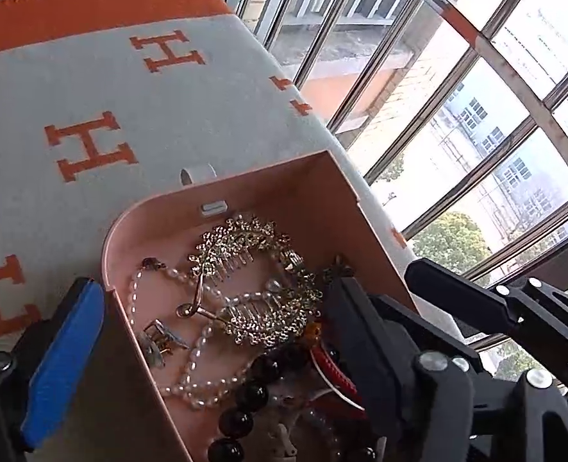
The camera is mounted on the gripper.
i need the depth for pixel (441,188)
Give it in inches.
=> I'd estimate 23.0 inches.
distance camera pixel (140,444)
Give it in inches.
=> 6.1 inches from the camera.
Camera distance of pixel (51,326), in inches?
=> Depth: 3.3 inches.
For this image, determine the depth of pixel (512,230). Give it in inches.
=> Approximately 19.8 inches.
